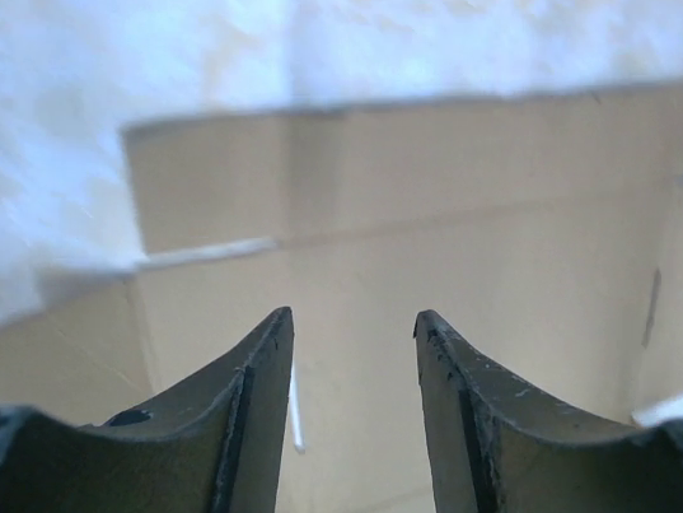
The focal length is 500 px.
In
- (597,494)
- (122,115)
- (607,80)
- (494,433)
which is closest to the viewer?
(597,494)

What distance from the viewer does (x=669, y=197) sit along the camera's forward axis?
12.26 inches

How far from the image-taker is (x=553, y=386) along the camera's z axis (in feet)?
1.074

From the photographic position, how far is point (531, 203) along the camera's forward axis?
0.275 meters

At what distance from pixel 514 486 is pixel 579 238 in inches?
10.56

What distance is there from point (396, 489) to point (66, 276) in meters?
0.224

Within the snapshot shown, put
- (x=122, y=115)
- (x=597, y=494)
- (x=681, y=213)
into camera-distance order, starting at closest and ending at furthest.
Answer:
(x=597, y=494), (x=122, y=115), (x=681, y=213)

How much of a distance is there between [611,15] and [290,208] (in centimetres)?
19.7

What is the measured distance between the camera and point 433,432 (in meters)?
0.124

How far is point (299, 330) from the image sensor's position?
0.821ft

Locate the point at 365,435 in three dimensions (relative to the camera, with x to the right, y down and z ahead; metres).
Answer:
(0.014, 0.103, 0.285)

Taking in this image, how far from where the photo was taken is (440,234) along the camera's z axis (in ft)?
0.856

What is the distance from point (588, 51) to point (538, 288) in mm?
134

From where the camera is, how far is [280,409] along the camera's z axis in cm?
12.9

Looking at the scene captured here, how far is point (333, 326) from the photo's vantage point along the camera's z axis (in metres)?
0.256

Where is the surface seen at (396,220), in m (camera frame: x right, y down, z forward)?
(0.028, -0.018, 0.250)

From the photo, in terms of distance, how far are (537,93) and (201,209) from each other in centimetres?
17.9

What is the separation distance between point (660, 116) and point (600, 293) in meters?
0.113

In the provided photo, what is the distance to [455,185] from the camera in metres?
0.255

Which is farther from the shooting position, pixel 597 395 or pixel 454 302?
pixel 597 395

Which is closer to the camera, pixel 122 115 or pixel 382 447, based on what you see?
pixel 122 115

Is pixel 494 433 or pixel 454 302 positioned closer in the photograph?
pixel 494 433

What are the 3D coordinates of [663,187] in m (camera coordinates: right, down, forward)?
(0.204, -0.044, 0.306)
